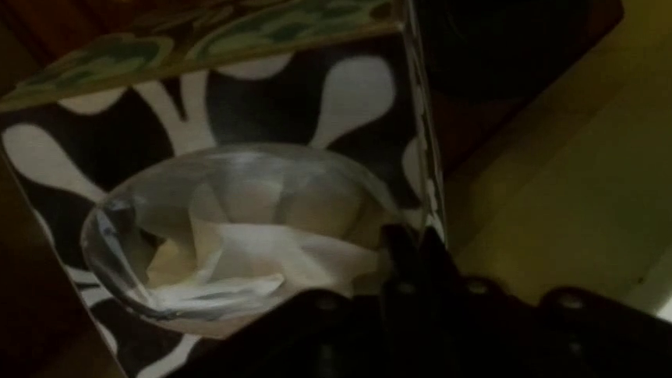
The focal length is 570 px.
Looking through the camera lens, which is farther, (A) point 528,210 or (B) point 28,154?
(A) point 528,210

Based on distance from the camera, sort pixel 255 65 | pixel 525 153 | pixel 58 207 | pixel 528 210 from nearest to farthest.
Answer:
1. pixel 255 65
2. pixel 58 207
3. pixel 528 210
4. pixel 525 153

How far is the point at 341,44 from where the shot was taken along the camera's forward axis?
0.138 meters

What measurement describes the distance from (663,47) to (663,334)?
41.4 cm

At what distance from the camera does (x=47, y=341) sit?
2.709 ft

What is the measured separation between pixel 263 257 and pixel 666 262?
0.678ft

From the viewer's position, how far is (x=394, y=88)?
5.59 inches

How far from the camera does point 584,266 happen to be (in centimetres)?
30.5

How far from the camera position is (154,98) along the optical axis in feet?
0.481

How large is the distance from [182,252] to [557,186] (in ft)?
0.954

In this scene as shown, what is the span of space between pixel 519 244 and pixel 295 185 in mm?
238

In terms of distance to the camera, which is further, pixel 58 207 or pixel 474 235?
pixel 474 235

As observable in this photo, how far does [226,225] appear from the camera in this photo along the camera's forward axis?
15.9 cm

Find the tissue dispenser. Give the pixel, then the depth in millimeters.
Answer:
(267, 96), 145 millimeters

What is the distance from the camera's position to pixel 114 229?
0.164m

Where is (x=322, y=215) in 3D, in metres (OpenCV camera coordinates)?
(-0.004, 0.007, 0.156)

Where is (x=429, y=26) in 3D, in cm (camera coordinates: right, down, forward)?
(5.8, -10.2, 36.0)

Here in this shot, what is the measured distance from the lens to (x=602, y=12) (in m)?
0.442
